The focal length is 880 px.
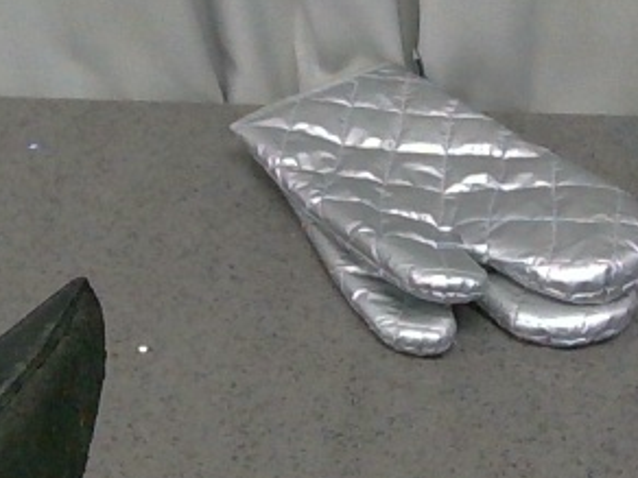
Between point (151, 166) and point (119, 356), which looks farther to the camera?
point (151, 166)

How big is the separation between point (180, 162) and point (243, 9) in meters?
0.125

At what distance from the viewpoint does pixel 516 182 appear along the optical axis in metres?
0.538

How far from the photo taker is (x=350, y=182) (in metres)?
0.547

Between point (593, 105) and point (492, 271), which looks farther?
point (593, 105)

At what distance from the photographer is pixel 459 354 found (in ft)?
1.578

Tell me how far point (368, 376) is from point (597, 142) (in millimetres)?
291

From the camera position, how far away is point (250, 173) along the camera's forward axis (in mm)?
617

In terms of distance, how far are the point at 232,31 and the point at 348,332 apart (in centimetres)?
27.6

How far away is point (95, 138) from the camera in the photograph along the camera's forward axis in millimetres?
654

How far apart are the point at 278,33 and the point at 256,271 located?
0.216 metres

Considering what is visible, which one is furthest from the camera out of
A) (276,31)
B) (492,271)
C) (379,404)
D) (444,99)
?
(276,31)

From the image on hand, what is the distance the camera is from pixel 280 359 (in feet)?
1.574

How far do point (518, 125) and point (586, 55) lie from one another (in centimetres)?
7.4

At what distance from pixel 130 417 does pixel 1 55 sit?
14.15 inches

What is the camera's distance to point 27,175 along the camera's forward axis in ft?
2.018

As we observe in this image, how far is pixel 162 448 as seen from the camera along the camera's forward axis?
1.425ft

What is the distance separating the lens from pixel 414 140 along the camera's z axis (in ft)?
1.914

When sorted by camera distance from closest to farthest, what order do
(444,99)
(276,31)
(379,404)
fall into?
(379,404)
(444,99)
(276,31)

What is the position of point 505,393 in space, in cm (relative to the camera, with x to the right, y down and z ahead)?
(9.7, 7.9, 45.7)

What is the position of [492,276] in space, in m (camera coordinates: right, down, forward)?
(0.098, 0.020, 0.493)

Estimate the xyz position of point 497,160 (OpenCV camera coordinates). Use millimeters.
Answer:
(116, -51, 560)

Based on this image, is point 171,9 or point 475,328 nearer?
point 475,328
